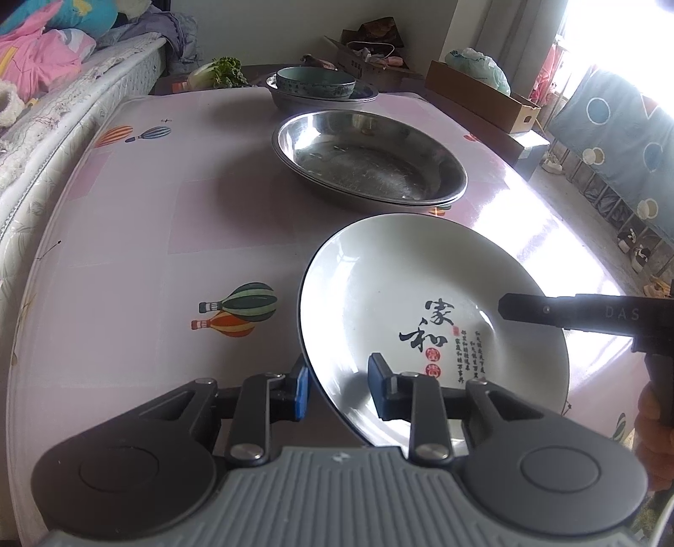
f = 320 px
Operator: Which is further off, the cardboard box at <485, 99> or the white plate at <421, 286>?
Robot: the cardboard box
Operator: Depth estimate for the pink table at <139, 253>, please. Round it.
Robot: 20 centimetres
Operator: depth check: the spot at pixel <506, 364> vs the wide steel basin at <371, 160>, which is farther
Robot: the wide steel basin at <371, 160>
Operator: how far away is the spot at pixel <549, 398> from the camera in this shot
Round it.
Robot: 15 centimetres
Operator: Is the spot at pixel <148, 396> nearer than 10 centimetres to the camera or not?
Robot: no
